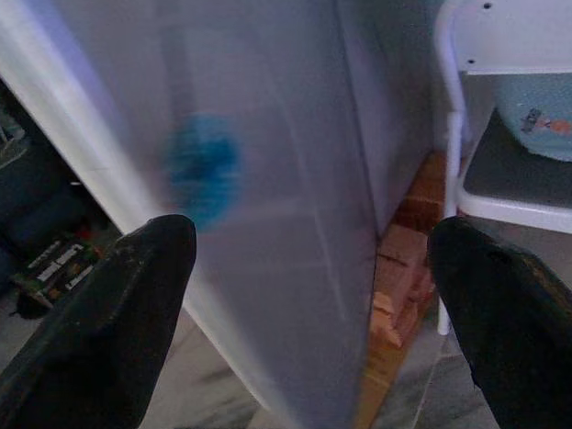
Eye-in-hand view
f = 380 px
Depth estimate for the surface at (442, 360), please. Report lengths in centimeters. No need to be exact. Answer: Roughly 82 cm from the viewpoint.
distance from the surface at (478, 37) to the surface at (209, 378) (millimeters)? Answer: Estimated: 924 mm.
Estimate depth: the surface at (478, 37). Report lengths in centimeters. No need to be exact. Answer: 44 cm.
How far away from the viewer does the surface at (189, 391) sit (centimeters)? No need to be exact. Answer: The surface at (189, 391) sits about 95 cm away.
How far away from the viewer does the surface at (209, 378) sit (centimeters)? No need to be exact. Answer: I'd estimate 96 cm.
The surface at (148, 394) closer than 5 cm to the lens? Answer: no
